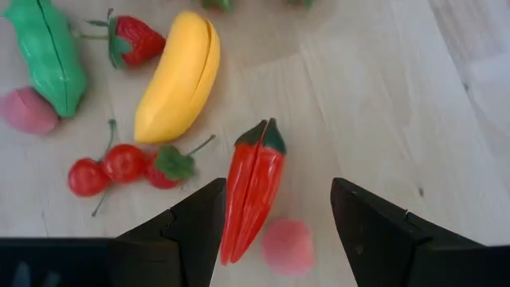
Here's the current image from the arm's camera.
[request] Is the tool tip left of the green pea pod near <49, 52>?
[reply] no
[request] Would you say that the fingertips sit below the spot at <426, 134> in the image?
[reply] yes
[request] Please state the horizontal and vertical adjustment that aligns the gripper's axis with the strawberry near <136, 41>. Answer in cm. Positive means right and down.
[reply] -8.8, -6.2
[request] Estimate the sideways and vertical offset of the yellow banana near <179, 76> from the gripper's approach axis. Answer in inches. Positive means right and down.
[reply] -2.2, -1.7
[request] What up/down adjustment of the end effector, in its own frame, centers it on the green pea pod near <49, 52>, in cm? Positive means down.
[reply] -5.6
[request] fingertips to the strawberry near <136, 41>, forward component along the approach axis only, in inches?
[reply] 3.2
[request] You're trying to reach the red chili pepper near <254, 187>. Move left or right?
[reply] left
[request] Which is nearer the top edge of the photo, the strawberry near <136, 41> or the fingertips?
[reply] the strawberry near <136, 41>
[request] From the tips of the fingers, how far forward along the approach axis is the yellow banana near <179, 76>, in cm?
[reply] 6.0
